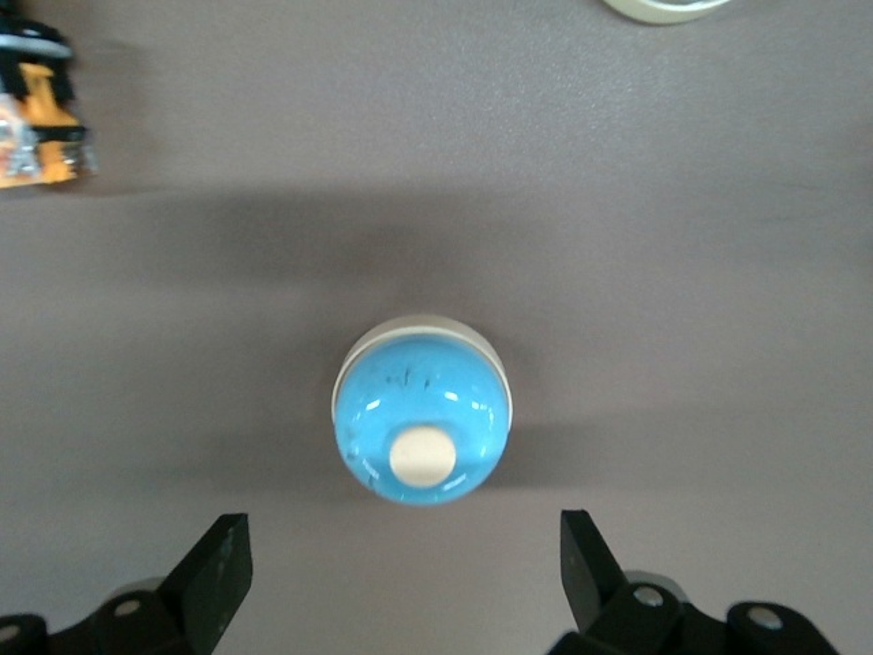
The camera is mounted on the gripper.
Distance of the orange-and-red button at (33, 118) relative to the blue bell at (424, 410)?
The distance is about 14.2 centimeters.
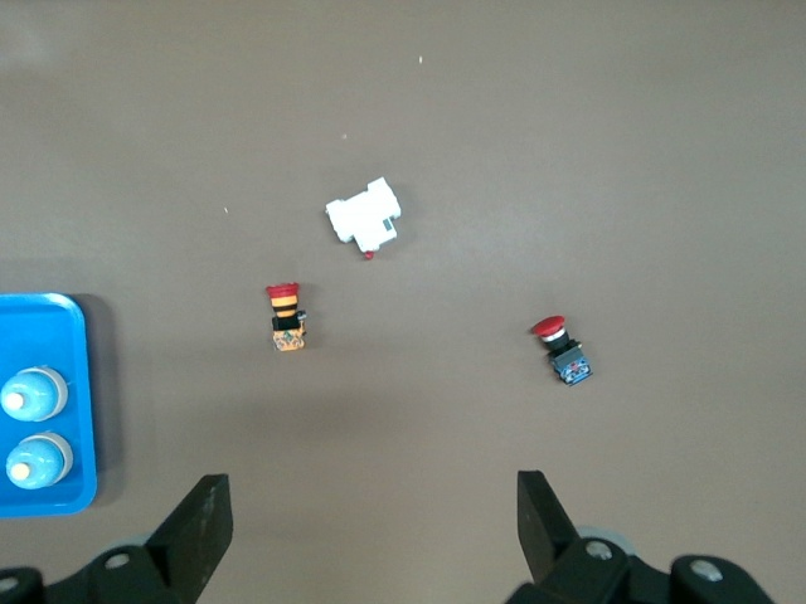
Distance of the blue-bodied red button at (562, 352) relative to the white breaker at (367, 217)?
The distance is about 27.6 centimeters.
